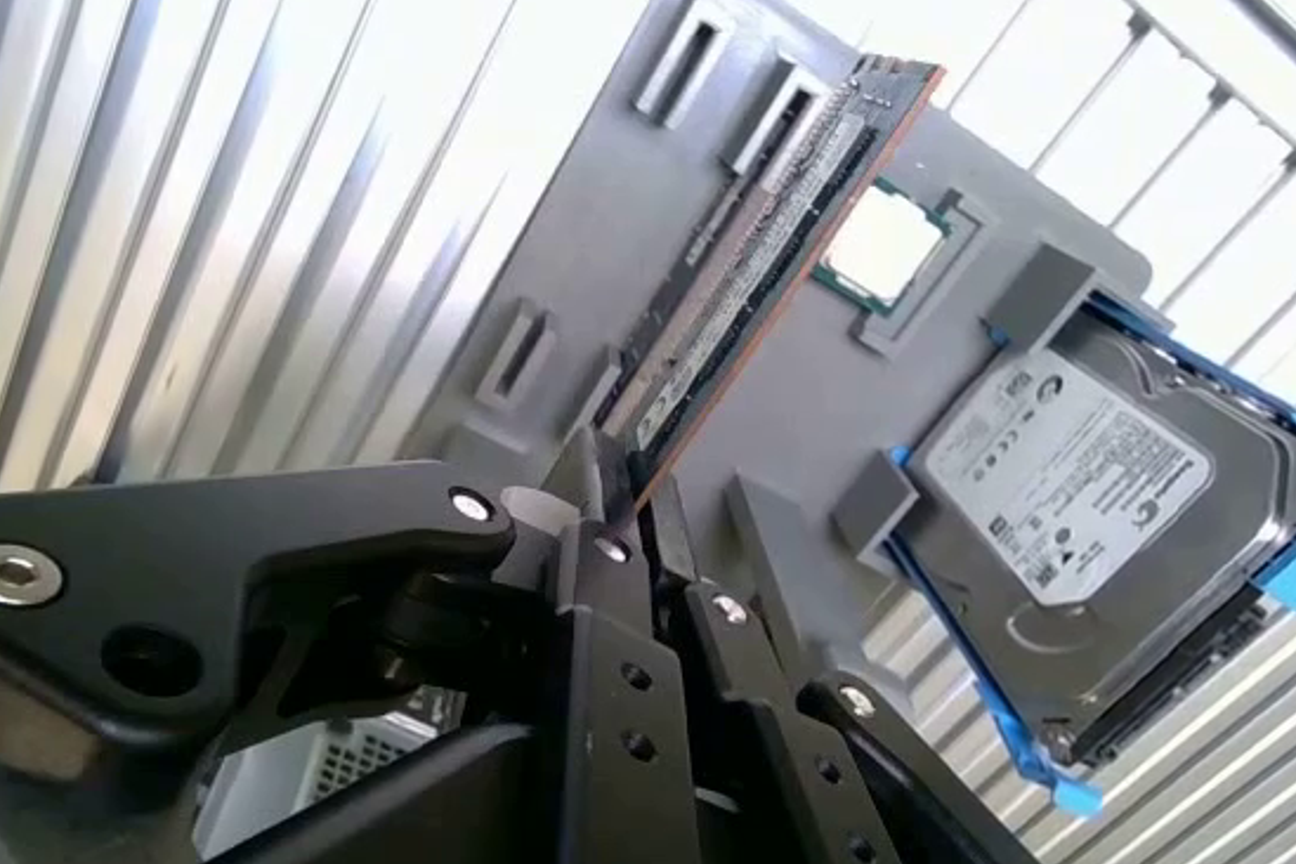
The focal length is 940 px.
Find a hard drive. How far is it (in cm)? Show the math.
Position in the image: (1101, 527)
Endpoints: (968, 646), (1243, 387)
Size in pixels = sqrt((1243 - 968)**2 + (646 - 387)**2) = 378 px
Actual size ~ 10.4 cm
Depth = focal length * actual size / size in pixels = 940 * 10.4 / 378 = 25.9 cm
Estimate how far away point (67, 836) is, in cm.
6.3
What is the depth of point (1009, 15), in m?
0.301
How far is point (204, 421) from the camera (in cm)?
36.4
